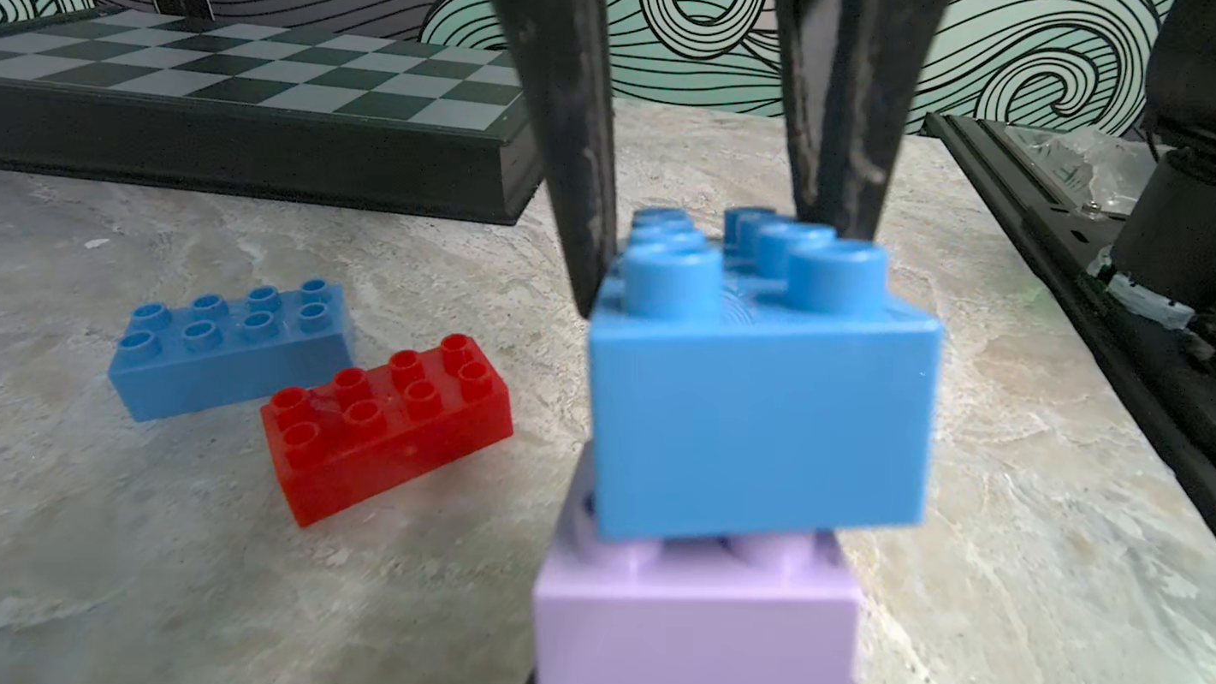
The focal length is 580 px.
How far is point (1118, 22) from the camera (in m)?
0.485
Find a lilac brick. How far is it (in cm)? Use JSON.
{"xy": [696, 643], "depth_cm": 6.4}
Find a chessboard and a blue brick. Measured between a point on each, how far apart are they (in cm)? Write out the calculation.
Chessboard: at (319, 115), depth ~ 29.2 cm
Blue brick: at (210, 353), depth ~ 18.3 cm
Gap across the image ~ 11.4 cm
Depth gap = 29.2 - 18.3 = 10.9 cm
Total distance = sqrt(gap across the image**2 + depth gap**2) = sqrt(11.4**2 + 10.9**2) = 15.8 cm
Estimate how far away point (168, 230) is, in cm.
27.2
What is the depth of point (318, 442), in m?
0.155
